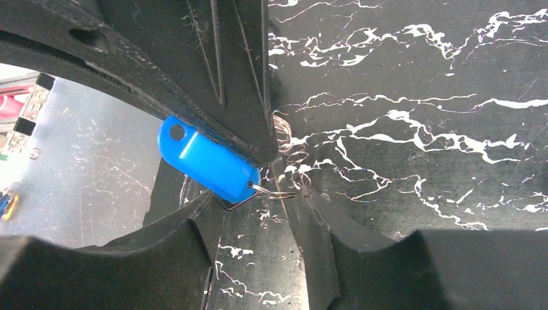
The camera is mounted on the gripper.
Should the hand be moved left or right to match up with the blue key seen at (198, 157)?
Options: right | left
left
